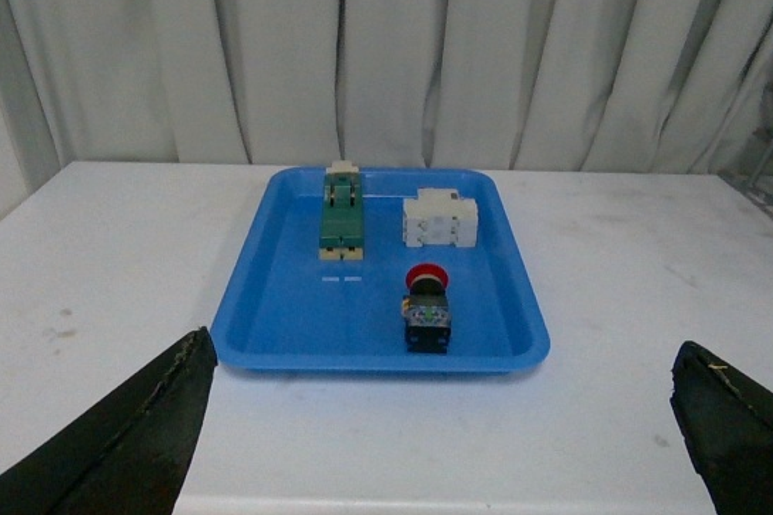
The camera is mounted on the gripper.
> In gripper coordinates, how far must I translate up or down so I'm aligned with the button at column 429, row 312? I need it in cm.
down: 22.4
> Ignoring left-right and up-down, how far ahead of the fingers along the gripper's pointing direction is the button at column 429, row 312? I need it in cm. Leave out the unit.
27.8
